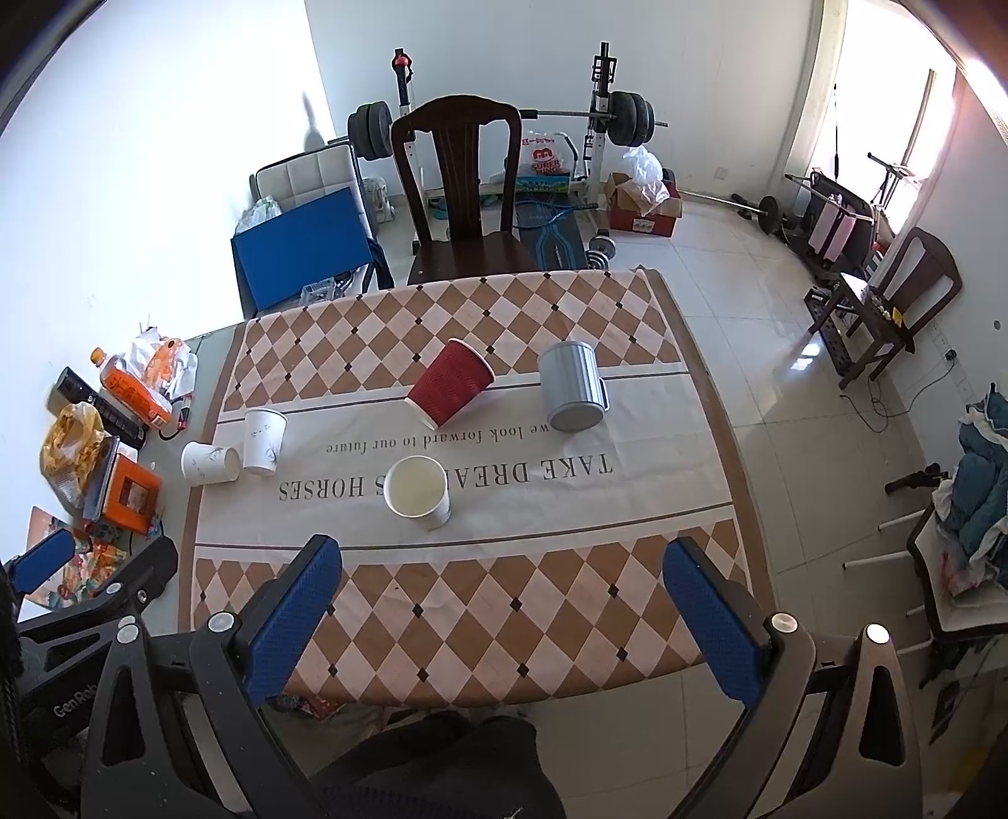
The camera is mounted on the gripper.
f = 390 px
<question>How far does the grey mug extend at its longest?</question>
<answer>Looks like 123 mm.</answer>
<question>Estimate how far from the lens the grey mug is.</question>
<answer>Estimated at 489 mm.</answer>
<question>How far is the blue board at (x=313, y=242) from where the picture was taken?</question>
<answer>1098 mm from the camera.</answer>
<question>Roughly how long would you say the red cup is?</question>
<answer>I'd put the red cup at 116 mm.</answer>
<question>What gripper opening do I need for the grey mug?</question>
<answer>My estimate is 83 mm.</answer>
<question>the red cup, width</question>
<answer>Best guess: 71 mm.</answer>
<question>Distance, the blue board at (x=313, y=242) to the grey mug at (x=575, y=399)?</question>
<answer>Close to 1117 mm.</answer>
